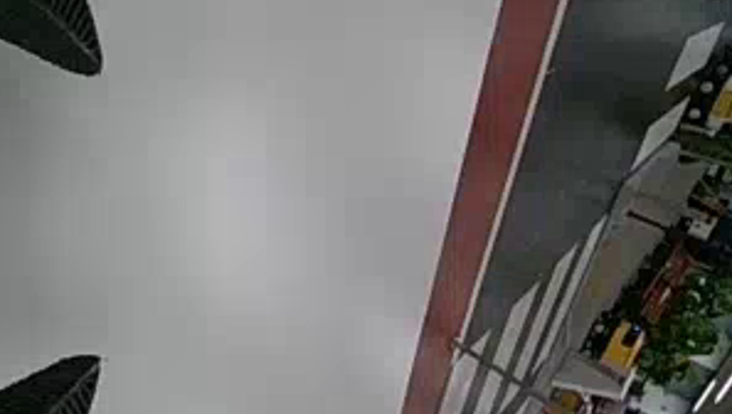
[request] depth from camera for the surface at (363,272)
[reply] 43.7 centimetres
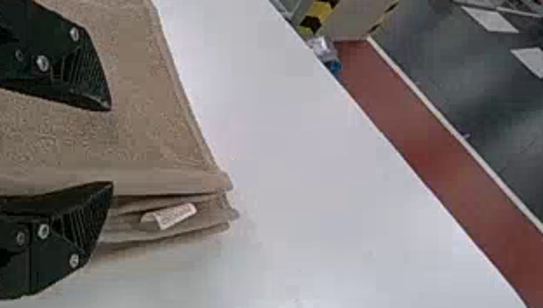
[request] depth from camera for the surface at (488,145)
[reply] 291.1 centimetres
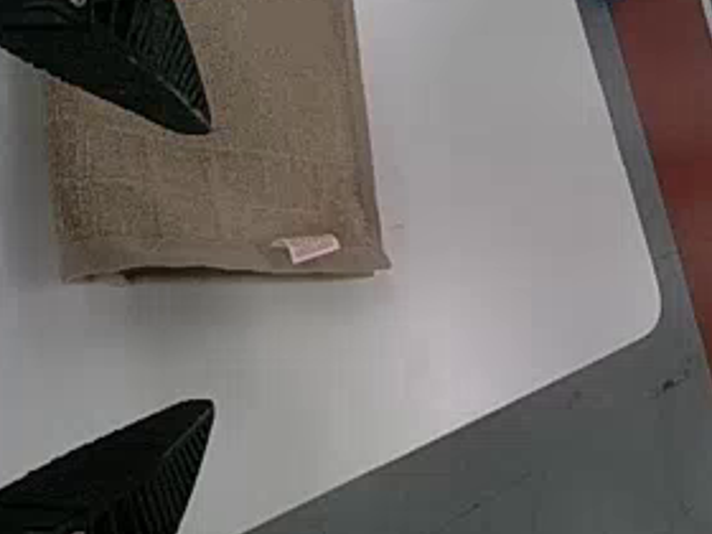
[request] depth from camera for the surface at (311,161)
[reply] 32.9 centimetres
